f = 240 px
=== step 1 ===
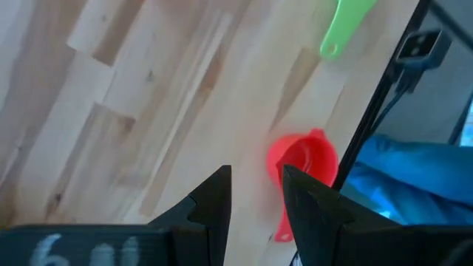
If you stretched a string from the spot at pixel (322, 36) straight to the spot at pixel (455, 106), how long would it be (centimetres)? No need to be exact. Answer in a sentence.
The 3D distance between the spot at pixel (322, 36) and the spot at pixel (455, 106) comes to 187 cm.
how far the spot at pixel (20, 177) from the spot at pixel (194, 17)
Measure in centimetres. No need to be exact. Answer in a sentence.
The estimated distance from the spot at pixel (194, 17) to the spot at pixel (20, 177) is 24 cm.
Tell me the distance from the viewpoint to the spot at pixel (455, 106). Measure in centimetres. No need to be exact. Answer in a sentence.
From where the picture was taken, the spot at pixel (455, 106) is about 160 cm away.
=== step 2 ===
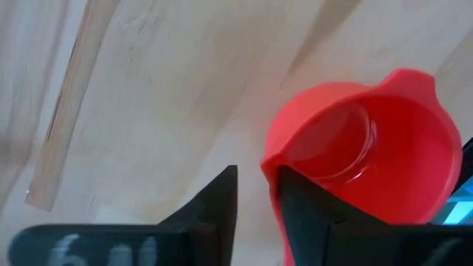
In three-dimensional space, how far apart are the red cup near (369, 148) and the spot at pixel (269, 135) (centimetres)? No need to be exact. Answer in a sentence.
Measured in 3D, the distance from the red cup near (369, 148) to the spot at pixel (269, 135) is 6 cm.
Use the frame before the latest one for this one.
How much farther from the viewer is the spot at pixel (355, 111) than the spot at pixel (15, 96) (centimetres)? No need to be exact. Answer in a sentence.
Taking the spot at pixel (15, 96) as the reference, the spot at pixel (355, 111) is farther away by 11 cm.
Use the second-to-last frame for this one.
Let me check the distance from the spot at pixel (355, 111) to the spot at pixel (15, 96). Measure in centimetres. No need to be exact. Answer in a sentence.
The distance from the spot at pixel (355, 111) to the spot at pixel (15, 96) is 40 cm.
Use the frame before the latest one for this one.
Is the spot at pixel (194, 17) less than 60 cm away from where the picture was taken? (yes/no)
Yes.
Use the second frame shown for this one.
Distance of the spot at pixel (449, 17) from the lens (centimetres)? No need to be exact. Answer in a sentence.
Along the camera's viewing axis, the spot at pixel (449, 17) is 13 cm out.
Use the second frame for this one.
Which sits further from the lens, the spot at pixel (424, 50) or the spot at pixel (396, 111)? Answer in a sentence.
Between the spot at pixel (396, 111) and the spot at pixel (424, 50), the one lying at greater depth is the spot at pixel (424, 50).
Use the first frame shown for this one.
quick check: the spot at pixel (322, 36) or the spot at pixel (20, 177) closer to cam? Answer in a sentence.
For the spot at pixel (322, 36) versus the spot at pixel (20, 177), closer to the camera is the spot at pixel (20, 177).
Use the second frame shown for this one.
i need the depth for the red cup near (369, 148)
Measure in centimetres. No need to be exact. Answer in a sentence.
The z-distance from the camera to the red cup near (369, 148) is 14 cm.
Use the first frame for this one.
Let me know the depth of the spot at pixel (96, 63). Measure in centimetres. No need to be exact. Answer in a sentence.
The spot at pixel (96, 63) sits 24 cm from the camera.
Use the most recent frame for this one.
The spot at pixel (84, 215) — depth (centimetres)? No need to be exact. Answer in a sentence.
The depth of the spot at pixel (84, 215) is 16 cm.
